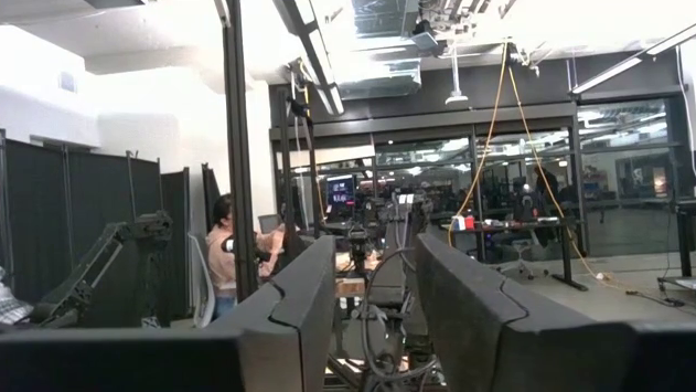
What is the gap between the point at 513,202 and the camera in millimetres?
4191

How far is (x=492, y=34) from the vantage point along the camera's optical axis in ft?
12.270

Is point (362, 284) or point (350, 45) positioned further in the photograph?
point (350, 45)

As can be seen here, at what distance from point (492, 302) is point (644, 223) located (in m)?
5.655

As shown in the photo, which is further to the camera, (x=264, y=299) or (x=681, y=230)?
(x=681, y=230)

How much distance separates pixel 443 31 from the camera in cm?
347.9

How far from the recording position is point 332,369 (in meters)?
0.757

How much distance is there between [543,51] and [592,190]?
1.853 meters

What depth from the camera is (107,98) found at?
370.0 centimetres

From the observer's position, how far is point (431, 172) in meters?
4.718

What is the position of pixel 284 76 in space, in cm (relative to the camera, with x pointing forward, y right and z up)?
(453.8, -81.6, 151.9)

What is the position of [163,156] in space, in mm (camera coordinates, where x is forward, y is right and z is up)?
(3576, -1853, 400)

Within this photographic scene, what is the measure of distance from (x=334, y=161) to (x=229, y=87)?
167.75 inches

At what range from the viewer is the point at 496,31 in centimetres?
370.2

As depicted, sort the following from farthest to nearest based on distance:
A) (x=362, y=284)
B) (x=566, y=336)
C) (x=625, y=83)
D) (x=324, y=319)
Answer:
1. (x=625, y=83)
2. (x=362, y=284)
3. (x=324, y=319)
4. (x=566, y=336)

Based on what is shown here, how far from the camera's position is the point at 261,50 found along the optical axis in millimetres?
3836

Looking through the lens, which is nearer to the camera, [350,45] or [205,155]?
[350,45]

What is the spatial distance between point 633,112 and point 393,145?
9.882 ft

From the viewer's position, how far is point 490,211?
429.2 cm

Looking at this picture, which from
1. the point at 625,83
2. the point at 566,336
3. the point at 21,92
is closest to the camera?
the point at 566,336

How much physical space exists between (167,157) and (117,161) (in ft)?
2.146

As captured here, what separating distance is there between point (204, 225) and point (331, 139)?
2.153m

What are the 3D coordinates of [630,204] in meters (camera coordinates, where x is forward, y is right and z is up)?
(4.419, 3.522, -0.111)
